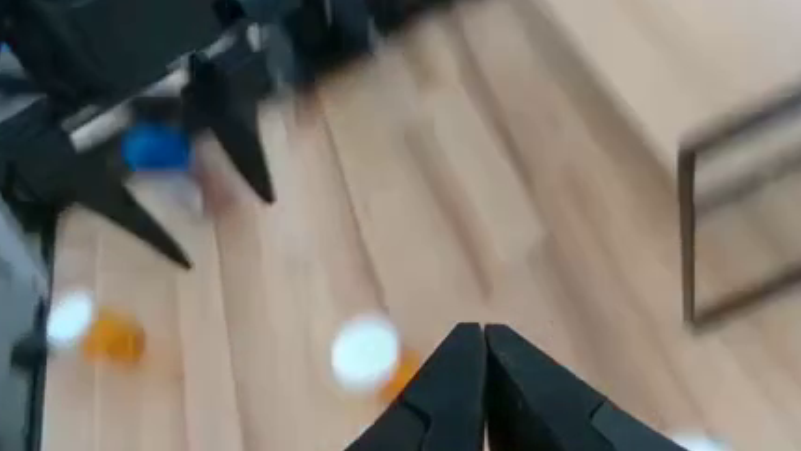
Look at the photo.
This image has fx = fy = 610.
Determine the physical width of the orange white-capped bottle seen at <92, 330>. (in mm) Answer: That'd be about 45 mm.
Between the white cap seen at <366, 349> and the orange white-capped bottle seen at <92, 330>, how far is it (mm)? Answer: About 260 mm, straight-line.
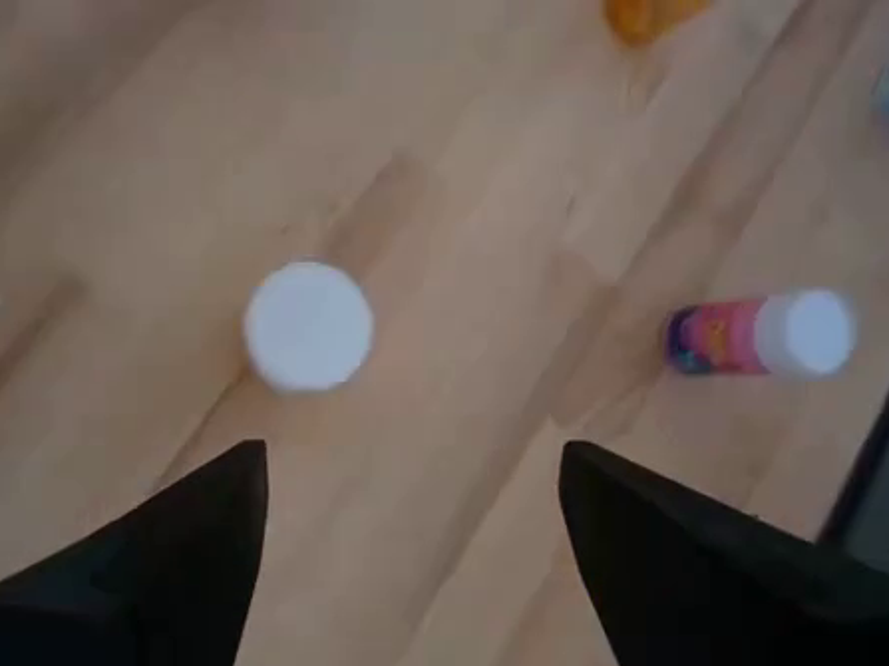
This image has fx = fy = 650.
Determine the physical width of the white cap seen at <309, 315>. (in mm) Answer: That'd be about 45 mm.
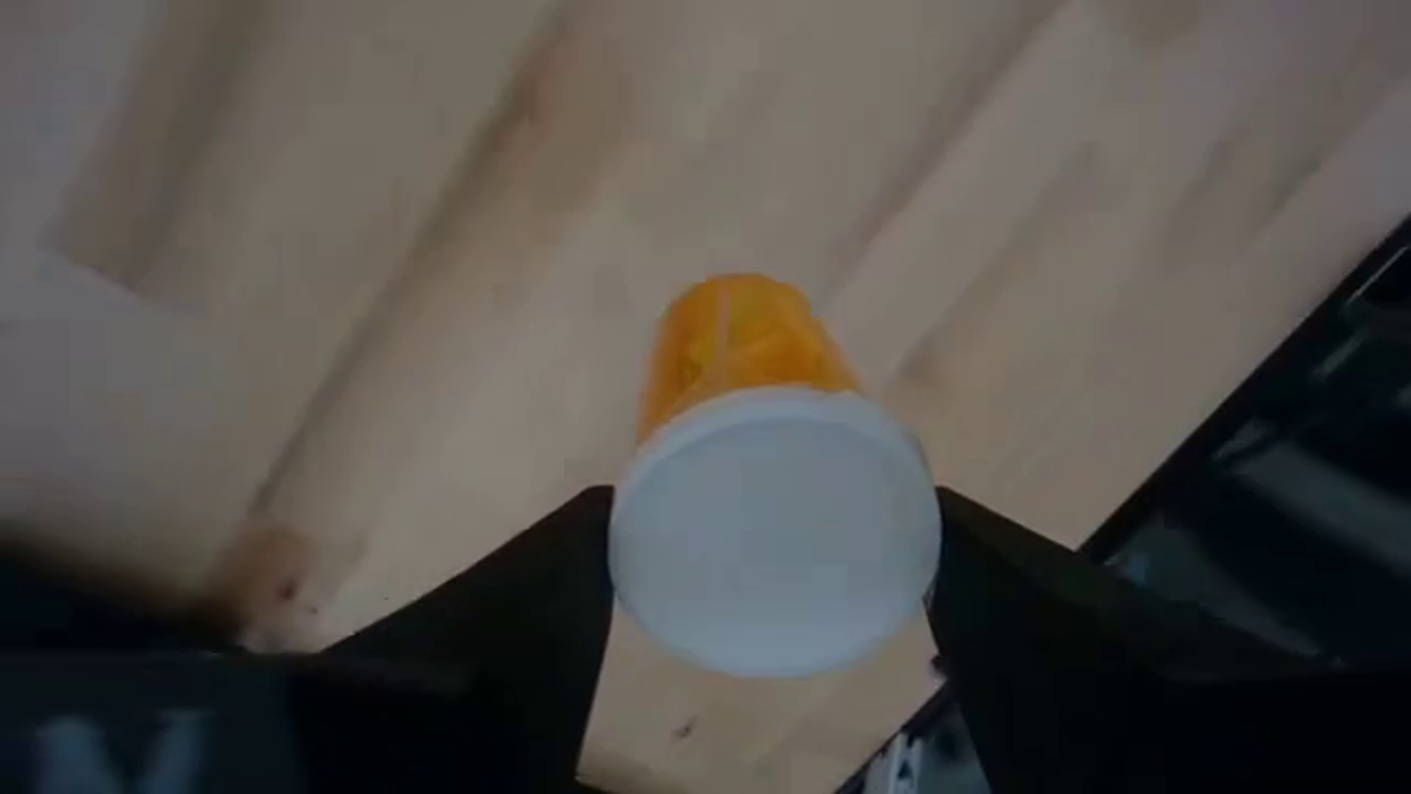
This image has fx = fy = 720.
Determine the physical width of the smooth white round cap seen at <777, 514>. (in mm) Answer: That'd be about 42 mm.
